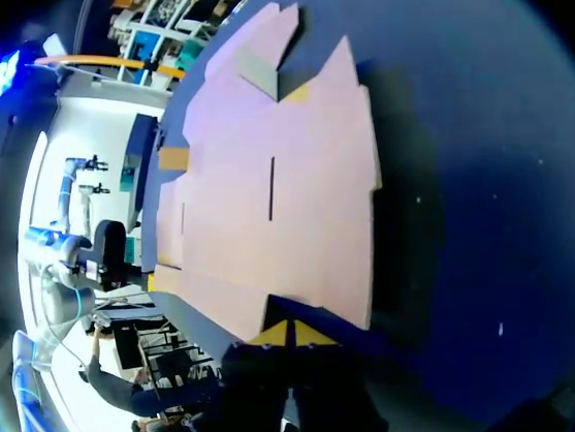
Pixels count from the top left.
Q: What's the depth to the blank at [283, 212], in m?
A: 0.131
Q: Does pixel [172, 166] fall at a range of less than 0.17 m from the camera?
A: no
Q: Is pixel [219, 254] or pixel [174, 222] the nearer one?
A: pixel [219, 254]
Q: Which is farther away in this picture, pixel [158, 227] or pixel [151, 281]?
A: pixel [158, 227]
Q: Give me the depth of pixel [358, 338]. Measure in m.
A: 0.086
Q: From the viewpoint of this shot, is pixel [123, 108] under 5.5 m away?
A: yes
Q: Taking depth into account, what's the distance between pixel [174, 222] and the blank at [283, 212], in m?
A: 0.240
